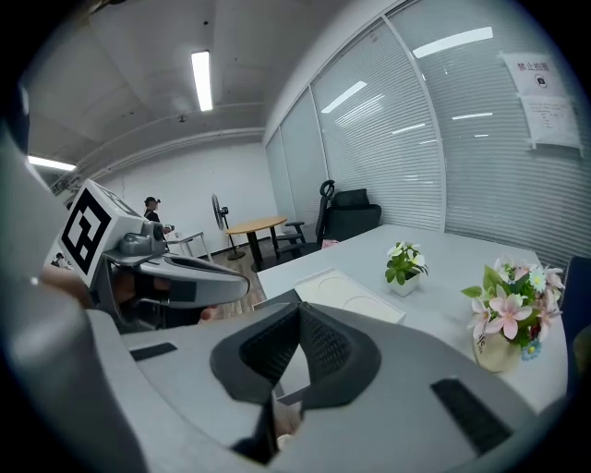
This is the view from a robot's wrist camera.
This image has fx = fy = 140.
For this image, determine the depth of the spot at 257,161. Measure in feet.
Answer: Around 10.2 ft
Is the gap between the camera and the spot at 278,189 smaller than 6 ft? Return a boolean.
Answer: False
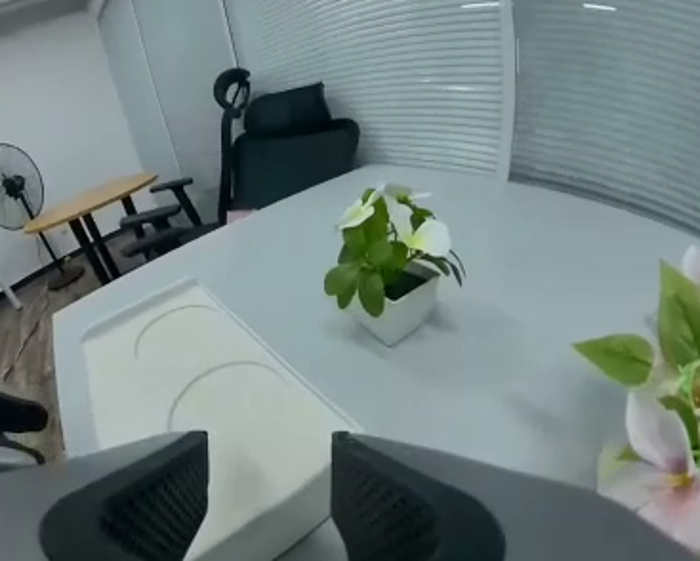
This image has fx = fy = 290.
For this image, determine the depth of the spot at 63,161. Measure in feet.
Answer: Around 6.0 ft
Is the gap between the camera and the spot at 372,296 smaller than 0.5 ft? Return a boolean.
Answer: False
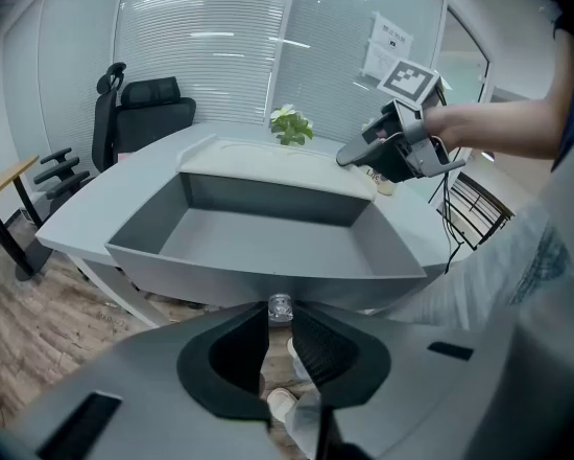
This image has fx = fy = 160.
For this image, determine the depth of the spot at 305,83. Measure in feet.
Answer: Around 2.4 ft
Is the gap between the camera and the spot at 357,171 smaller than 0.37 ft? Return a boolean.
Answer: False
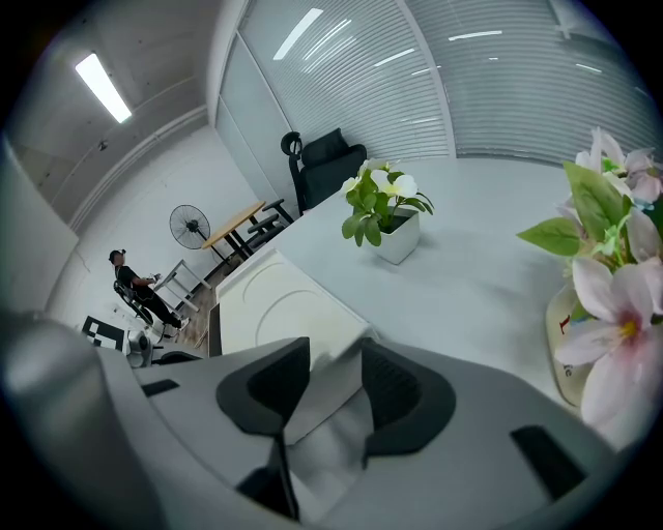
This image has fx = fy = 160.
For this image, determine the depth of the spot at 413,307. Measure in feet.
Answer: Around 0.6 ft
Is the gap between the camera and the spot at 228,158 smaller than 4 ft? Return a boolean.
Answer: False
